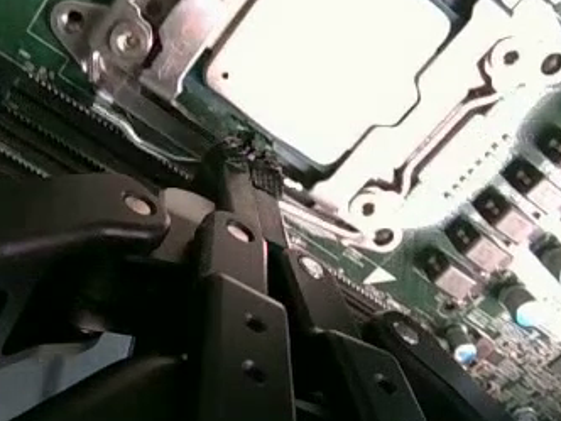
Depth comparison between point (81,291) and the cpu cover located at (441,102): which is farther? The cpu cover located at (441,102) is deeper.
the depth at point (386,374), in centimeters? That's 9.8 cm.
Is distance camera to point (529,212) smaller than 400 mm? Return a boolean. True
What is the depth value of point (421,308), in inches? I'd say 7.6 in.
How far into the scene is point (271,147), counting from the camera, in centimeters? Depth: 16.0 cm.
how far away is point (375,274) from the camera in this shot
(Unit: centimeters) Close to 18.5 cm.
